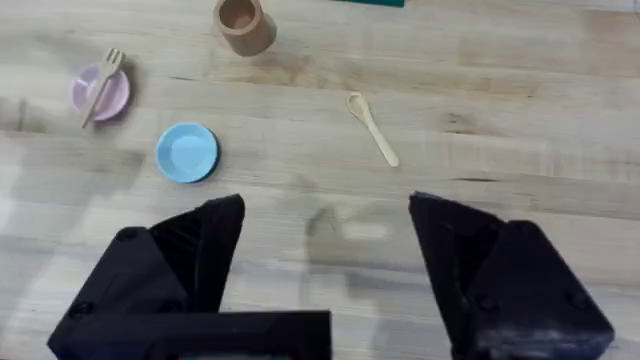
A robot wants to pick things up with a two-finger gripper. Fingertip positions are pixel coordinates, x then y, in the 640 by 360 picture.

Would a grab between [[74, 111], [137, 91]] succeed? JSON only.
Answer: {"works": true}

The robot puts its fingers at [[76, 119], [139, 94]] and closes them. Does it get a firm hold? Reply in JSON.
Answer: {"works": true}

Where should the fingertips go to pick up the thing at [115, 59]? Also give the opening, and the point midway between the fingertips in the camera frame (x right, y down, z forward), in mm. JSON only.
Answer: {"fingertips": [[78, 117], [132, 75]], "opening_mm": 90, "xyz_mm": [-292, -105, 488]}

